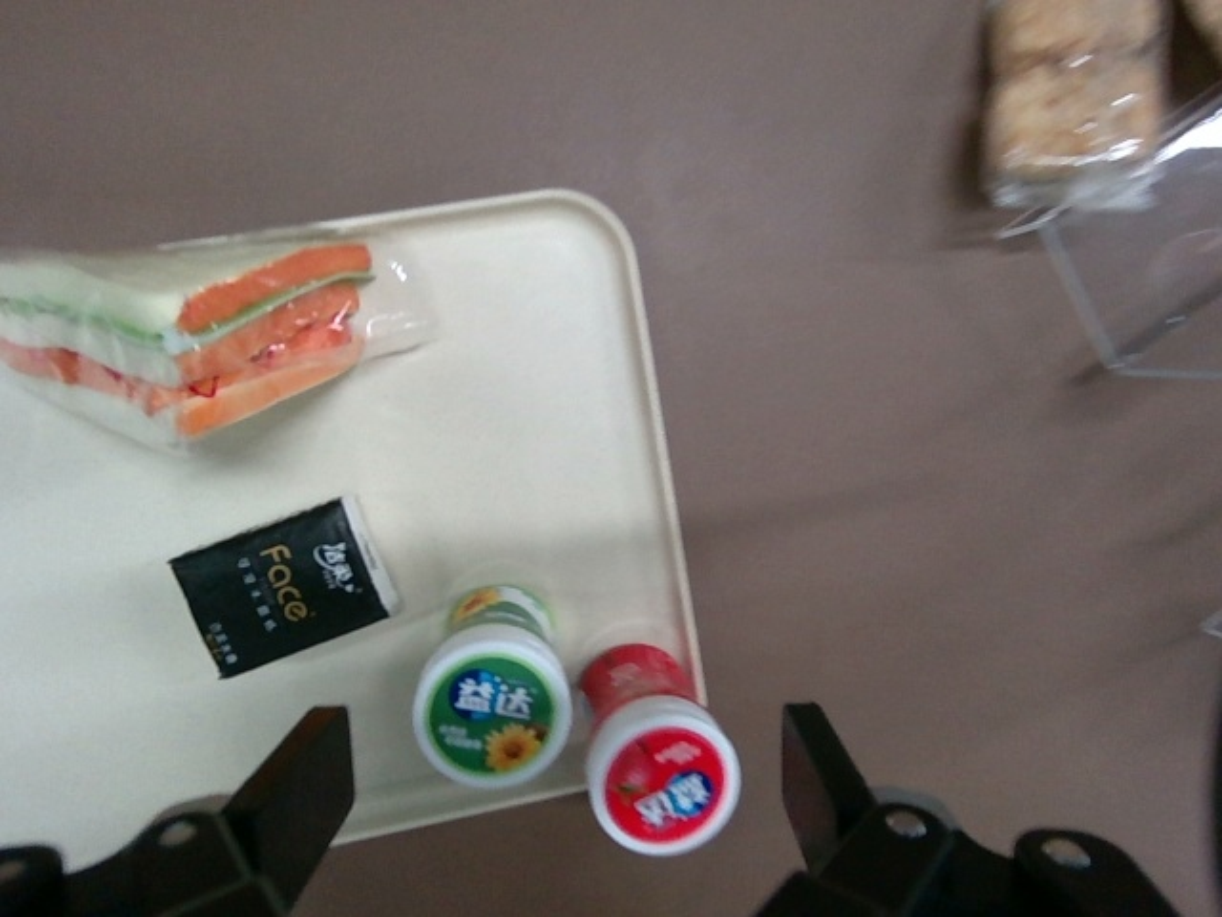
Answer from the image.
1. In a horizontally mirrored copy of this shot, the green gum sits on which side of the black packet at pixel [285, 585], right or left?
Left.
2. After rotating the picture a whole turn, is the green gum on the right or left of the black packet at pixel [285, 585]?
Right.
